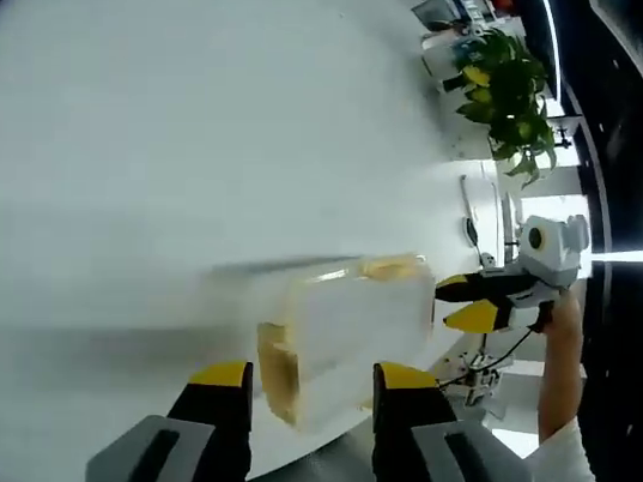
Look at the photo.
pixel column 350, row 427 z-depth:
254 millimeters
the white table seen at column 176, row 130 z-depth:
145 millimeters
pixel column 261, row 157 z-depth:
195 millimeters
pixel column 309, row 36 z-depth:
241 millimeters
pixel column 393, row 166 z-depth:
340 millimeters
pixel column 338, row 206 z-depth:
254 millimeters
